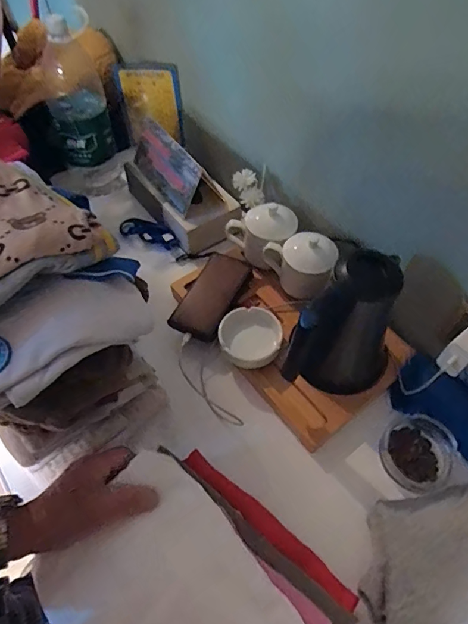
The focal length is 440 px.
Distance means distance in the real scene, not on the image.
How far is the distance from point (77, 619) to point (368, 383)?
472mm

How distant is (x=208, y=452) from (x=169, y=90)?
0.750 m

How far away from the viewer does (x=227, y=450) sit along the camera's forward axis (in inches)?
25.77

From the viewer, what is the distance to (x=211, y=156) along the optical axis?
1098 mm

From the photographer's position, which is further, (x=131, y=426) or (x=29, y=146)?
(x=29, y=146)

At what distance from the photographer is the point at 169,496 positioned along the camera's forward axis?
504mm

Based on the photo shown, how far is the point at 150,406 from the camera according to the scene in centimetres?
65.7

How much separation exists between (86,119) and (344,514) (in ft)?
2.720

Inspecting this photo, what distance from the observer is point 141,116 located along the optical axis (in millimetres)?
977

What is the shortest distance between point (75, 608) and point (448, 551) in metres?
0.412

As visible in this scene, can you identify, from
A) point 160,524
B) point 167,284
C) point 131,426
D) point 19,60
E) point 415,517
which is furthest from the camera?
point 19,60

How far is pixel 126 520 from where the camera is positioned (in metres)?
0.482

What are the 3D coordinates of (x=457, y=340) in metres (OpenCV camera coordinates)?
(0.290, 0.037, 0.570)

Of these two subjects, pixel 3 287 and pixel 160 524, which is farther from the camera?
pixel 160 524

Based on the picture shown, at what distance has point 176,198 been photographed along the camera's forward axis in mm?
834

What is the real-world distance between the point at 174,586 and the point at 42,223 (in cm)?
40.1

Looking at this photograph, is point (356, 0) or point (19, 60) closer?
point (356, 0)

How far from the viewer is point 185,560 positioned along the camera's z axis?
0.469m

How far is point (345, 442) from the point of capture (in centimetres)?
64.4

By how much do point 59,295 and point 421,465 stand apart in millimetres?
529

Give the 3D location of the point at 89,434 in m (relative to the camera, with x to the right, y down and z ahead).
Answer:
(-0.195, 0.166, 0.597)

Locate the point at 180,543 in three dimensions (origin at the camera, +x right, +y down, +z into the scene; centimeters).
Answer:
(-5.8, 25.1, 47.9)

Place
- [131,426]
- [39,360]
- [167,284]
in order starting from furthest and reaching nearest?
[167,284] > [131,426] > [39,360]
